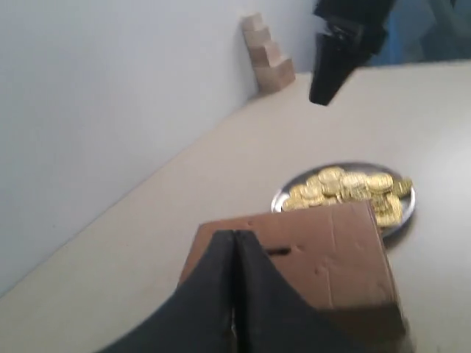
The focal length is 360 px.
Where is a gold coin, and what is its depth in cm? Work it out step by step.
Position in the image: (331, 174)
Edge pixels: (319, 177), (344, 171)
Size in pixels = sqrt((344 - 319)^2 + (177 - 171)^2) = 26 px
True size ≈ 4.1 cm
Distance = focal length * true size / size in pixels = 360 * 4.1 / 26 = 56.8 cm
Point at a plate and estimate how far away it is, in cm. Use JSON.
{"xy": [369, 168], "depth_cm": 57.9}
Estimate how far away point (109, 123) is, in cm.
74.4
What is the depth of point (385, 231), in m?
0.447
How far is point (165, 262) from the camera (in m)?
0.561
